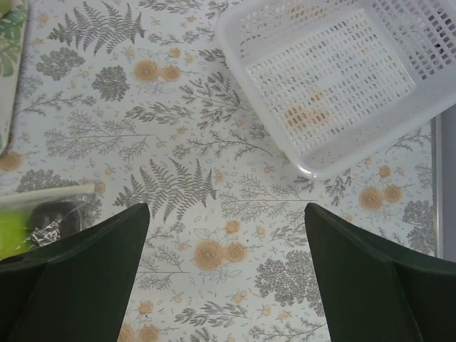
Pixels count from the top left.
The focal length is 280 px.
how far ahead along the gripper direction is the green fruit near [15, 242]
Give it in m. roughly 0.075m
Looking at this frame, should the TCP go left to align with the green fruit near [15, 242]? yep
